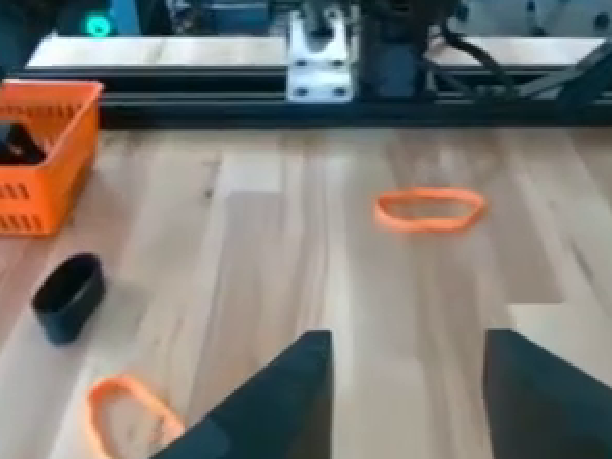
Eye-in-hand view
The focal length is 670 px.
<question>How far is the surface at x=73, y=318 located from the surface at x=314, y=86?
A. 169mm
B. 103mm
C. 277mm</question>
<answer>C</answer>
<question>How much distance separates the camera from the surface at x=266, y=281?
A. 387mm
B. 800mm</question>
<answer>A</answer>
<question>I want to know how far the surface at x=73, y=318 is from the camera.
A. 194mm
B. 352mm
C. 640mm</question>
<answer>B</answer>
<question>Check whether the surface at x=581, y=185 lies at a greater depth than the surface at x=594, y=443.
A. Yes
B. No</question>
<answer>A</answer>
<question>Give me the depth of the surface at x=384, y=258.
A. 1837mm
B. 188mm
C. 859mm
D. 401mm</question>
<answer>D</answer>
